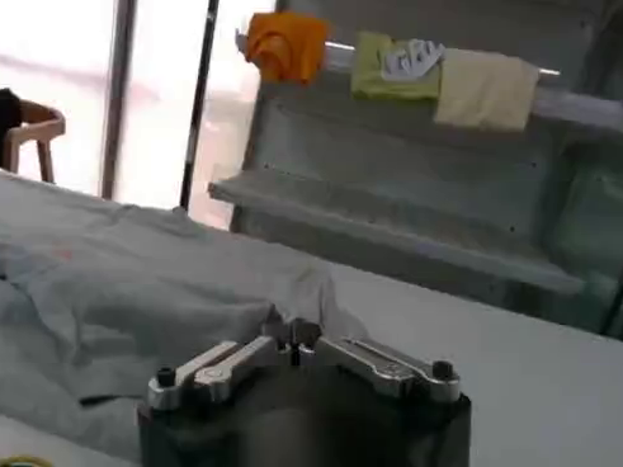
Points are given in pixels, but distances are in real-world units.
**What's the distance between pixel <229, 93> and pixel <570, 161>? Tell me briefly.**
0.958m

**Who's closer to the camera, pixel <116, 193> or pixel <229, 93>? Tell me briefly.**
Pixel <229, 93>, by the look of it.

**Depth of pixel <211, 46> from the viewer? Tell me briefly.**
0.900m or so.

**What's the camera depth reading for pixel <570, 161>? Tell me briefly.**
Maybe 1.225m.

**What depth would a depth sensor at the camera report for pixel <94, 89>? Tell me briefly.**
It's 1.731m away.

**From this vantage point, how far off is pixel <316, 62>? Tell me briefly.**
It's 0.957m away.

